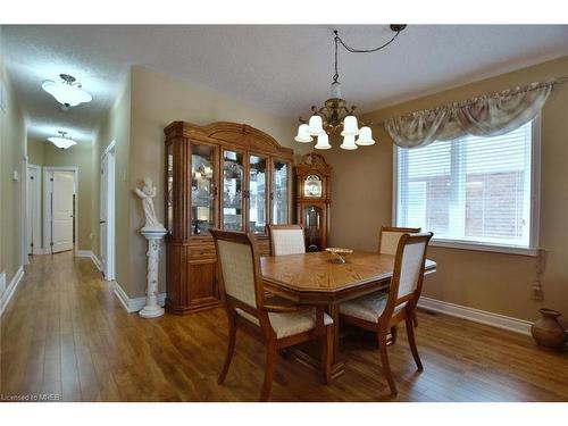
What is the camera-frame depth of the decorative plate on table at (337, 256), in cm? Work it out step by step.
Opposite edges: (324, 250), (353, 252)
Actual span across the line of sight ≈ 23.7 cm
Span in the image = √((353 - 324)² + (252 - 250)²) = 29 px
Focal length ≈ 270 px
Depth = focal length · actual span / span in the image = 270 · 23.7 / 29 = 220.7 cm
